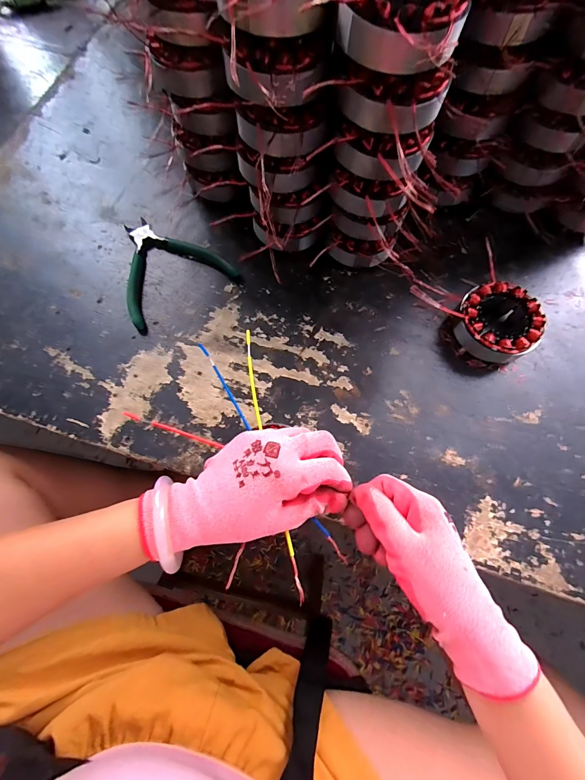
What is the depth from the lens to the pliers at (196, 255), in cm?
40.0
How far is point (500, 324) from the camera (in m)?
0.358
